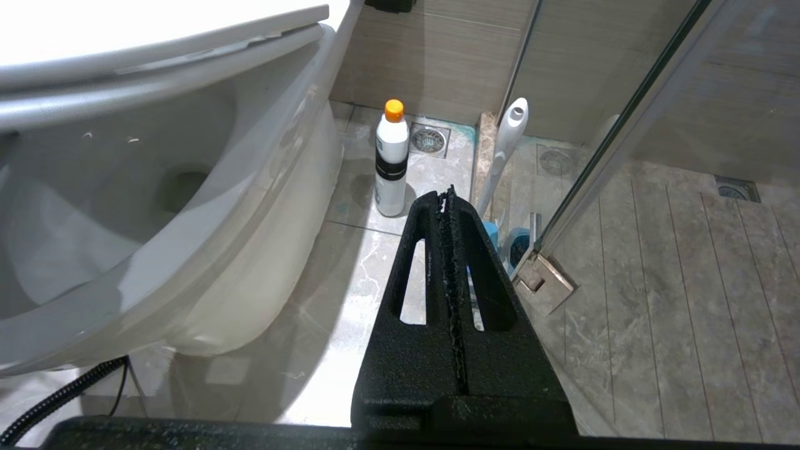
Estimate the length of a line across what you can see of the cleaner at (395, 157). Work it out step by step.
Physical size ≈ 5.6 cm
Opposite edges: (376, 157), (407, 158)
Size in pixels = √((407 − 376)² + (158 − 157)²) = 31 px
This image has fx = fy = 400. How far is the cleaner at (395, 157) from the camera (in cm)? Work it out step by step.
Depth = focal length × physical size / size in pixels = 400 × 5.6 / 31 = 72.3 cm
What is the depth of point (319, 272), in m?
0.770
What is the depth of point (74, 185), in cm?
52.1
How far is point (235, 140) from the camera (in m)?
0.426
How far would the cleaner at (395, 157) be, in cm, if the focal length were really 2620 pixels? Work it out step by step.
Depth = focal length × physical size / size in pixels = 2620 × 5.6 / 31 = 473.3 cm
